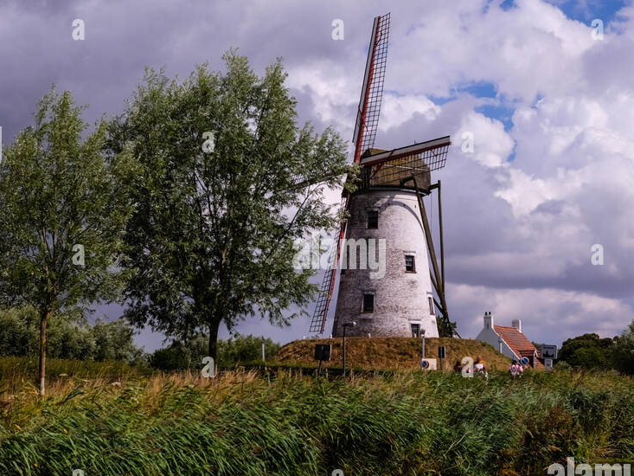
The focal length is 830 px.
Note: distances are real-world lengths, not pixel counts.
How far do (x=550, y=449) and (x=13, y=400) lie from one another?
14.4m

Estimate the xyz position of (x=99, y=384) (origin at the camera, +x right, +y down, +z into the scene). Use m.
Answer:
(-3.41, 2.30, 13.07)

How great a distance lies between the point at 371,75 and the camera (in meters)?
49.2

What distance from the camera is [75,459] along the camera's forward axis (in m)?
9.59

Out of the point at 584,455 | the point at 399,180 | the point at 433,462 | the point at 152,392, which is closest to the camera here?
the point at 152,392

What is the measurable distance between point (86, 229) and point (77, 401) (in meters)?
18.6

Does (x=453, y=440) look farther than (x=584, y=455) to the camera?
No

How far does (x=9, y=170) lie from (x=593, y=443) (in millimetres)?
20619

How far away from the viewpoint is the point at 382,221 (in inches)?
1862

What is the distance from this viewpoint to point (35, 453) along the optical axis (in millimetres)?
9417

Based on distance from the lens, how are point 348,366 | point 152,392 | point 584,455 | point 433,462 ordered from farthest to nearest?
point 348,366 > point 584,455 > point 433,462 > point 152,392

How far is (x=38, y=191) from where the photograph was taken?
28.5 meters

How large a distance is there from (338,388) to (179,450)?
6.23 m

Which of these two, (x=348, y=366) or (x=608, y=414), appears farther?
(x=348, y=366)

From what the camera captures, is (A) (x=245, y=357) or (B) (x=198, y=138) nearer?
(B) (x=198, y=138)

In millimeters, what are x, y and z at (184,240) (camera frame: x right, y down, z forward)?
(-4991, 97, 31729)

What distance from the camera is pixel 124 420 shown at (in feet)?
36.7

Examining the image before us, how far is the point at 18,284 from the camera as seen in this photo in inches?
1112

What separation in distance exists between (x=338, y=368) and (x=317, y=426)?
2284cm

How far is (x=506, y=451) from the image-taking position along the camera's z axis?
62.4 ft

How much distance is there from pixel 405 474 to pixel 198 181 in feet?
62.9

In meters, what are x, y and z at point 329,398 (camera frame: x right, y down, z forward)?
(0.22, 2.97, 15.31)

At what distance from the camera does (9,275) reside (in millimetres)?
27963
